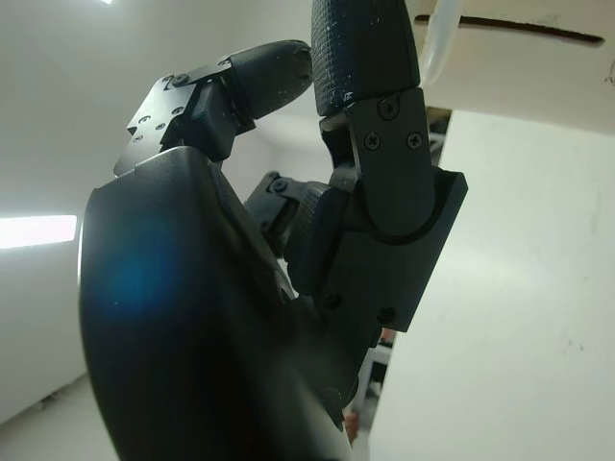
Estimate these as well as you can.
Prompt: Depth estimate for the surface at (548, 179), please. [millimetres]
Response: 222

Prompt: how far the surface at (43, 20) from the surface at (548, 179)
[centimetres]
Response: 222.7

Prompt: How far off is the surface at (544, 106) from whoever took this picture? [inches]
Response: 4.8

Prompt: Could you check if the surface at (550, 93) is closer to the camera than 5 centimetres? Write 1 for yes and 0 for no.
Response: 0

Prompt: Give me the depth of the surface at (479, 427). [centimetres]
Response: 23.8

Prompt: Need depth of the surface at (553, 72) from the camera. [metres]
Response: 0.107

